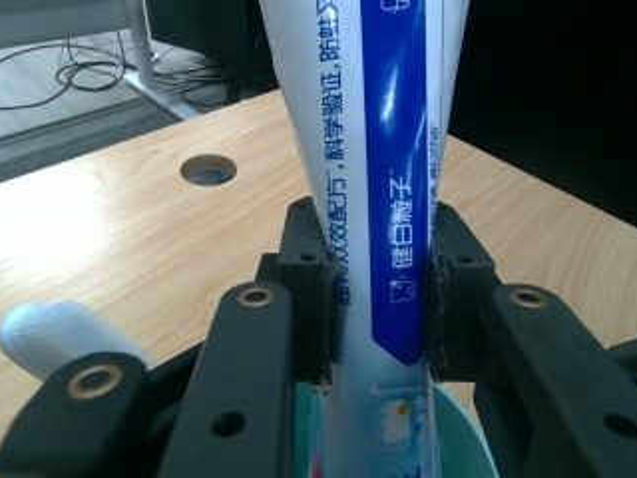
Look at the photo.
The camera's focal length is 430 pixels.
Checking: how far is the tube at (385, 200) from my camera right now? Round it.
0.08m
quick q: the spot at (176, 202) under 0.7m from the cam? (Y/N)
Y
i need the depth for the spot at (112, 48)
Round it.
1.91m
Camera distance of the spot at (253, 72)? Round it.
1.68m
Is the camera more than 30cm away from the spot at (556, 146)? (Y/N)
Y
